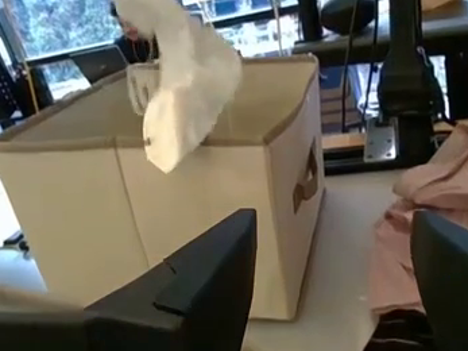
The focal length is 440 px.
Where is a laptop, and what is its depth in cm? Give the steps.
Location: (99, 62)
Edges: (81, 70), (120, 51)
Apparent size = √((120 - 81)² + (70 - 51)²) = 43 px
Actual size ≈ 25.3 cm
Depth = focal length × actual size / apparent size = 440 × 25.3 / 43 = 258.9 cm
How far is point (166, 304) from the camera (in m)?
0.061
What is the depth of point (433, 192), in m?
0.508
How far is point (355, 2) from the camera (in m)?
1.026
